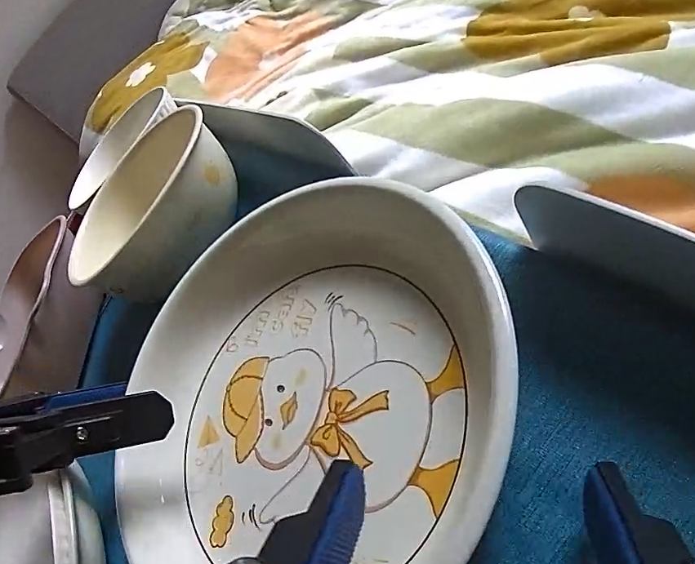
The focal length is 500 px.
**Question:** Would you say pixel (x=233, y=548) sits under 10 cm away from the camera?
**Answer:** no

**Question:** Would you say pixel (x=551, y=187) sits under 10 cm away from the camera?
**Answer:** no

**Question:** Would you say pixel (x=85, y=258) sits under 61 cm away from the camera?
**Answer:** yes

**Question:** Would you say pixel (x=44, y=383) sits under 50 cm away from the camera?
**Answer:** yes

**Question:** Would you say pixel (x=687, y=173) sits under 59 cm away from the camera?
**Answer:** yes

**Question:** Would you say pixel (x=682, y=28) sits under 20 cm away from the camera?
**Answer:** no

